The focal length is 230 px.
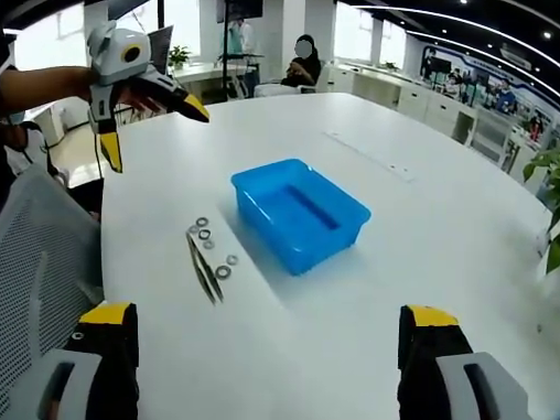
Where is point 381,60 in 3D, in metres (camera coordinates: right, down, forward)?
(2.614, -3.752, 4.593)

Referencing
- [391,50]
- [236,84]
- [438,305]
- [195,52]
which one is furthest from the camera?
[391,50]

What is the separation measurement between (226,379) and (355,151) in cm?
53.6

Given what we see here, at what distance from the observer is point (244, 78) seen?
2.390 meters

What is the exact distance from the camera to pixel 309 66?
225.7 centimetres

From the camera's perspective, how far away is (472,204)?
1.327ft

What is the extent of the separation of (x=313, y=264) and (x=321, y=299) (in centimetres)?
4.4

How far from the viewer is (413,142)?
0.653 metres

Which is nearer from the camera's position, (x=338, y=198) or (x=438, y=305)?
(x=438, y=305)

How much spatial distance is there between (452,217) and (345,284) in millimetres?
288

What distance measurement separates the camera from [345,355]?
19.1 cm

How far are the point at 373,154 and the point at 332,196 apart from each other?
29.0 centimetres

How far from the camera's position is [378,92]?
9.525 feet

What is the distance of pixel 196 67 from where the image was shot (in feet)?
7.897

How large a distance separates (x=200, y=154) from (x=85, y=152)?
2.943 m

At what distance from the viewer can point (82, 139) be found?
2.574 m

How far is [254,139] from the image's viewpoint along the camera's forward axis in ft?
1.857

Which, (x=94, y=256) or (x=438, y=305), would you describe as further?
(x=94, y=256)

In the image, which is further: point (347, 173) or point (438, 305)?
point (347, 173)

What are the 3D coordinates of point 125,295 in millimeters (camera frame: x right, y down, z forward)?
(-182, 104, 218)

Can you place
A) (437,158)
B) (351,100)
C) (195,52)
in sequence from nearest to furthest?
(437,158)
(351,100)
(195,52)

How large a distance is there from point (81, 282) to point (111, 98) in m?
0.257

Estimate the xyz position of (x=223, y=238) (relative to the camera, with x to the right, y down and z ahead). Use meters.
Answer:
(-0.076, 0.039, 0.305)
